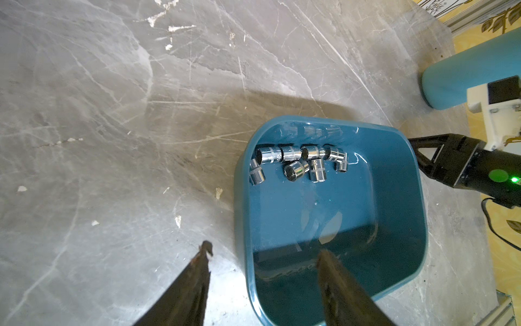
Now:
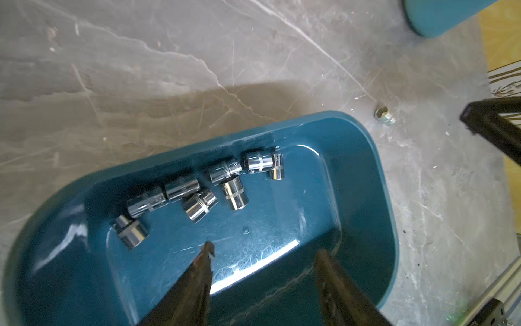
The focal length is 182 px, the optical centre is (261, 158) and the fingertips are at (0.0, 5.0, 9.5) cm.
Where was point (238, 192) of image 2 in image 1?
[321, 168]
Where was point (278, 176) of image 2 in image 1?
[344, 168]
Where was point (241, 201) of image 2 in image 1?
[322, 175]
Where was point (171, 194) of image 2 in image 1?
[285, 155]
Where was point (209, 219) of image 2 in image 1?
[299, 183]
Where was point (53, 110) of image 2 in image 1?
[222, 80]
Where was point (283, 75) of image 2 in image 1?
[348, 103]
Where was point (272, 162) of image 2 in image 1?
[343, 156]
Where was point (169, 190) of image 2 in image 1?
[284, 151]
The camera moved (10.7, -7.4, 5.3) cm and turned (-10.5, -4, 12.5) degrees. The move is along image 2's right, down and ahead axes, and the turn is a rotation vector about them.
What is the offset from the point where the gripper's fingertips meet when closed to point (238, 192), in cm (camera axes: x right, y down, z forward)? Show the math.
In image 1: (321, 168)
Lens distortion: small
Without the rotation = (321, 168) rotated by (10.5, 4, -12.5) degrees = (333, 119)
Parallax in x = 333 − 238 = 95 px
Pixels from centre = 333 − 261 = 72 px
Depth = (focal length × move right − pixels from centre × move ahead) / parallax = (182 × 10.7 − 72 × 5.3) / 95 = (1947.4 − 381.6) / 95 = 1565.8 / 95 = 16.5 cm
Right of the camera ≈ -2.1 cm
Down from the camera ≈ 2.9 cm
Offset = (right, down, depth) − fingertips = (-2.1, 2.9, 16.5) − (0.0, 5.0, 9.5) = (-2.1, -2.1, 7.0) cm
Between the fingers? no
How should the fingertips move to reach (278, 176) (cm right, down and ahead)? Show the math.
In image 1: (344, 168)
Lens distortion: small
Without the rotation = (344, 168) rotated by (10.5, 4, -12.5) degrees = (358, 114)
Parallax in x = 358 − 278 = 80 px
Pixels from centre = 358 − 261 = 97 px
Depth = (focal length × move right − pixels from centre × move ahead) / parallax = (182 × 10.7 − 97 × 5.3) / 80 = (1947.4 − 514.1) / 80 = 1433.3 / 80 = 17.9 cm
Right of the camera = (x − centre x) × depth / focal length = (278 − 261) × 17.9 / 182 = 1.7 cm
Down from the camera = (y − centre y) × depth / focal length = (176 − 158) × 17.9 / 182 = 1.8 cm
Offset = (right, down, depth) − fingertips = (1.7, 1.8, 17.9) − (0.0, 5.0, 9.5) = (1.7, -3.2, 8.4) cm
Between the fingers? no
